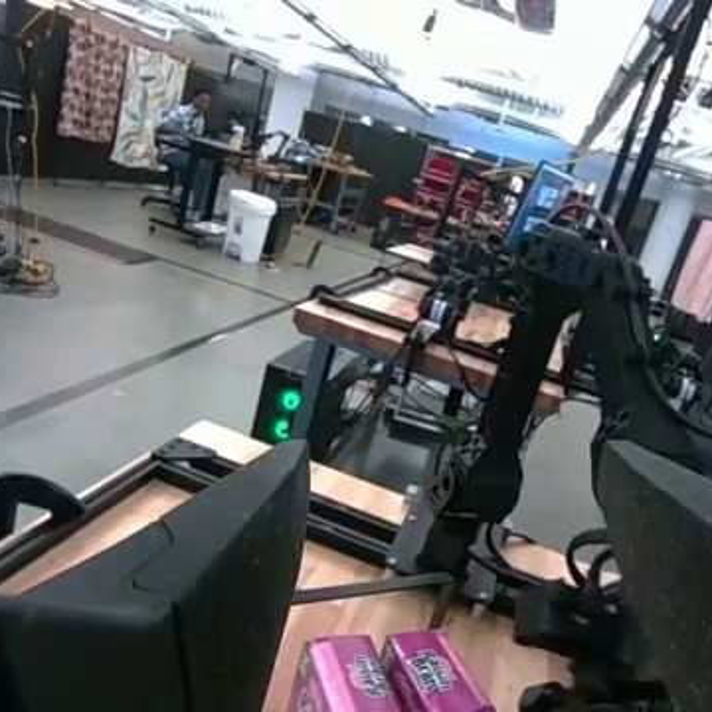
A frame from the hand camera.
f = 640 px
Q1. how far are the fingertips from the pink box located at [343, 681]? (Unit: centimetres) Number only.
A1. 28.6

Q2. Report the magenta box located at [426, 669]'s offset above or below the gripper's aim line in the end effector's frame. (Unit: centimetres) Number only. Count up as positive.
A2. -24.2

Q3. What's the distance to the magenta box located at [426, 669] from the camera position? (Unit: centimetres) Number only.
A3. 37.4

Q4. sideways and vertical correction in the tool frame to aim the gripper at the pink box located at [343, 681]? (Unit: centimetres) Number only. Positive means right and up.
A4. [-4.5, -22.6]

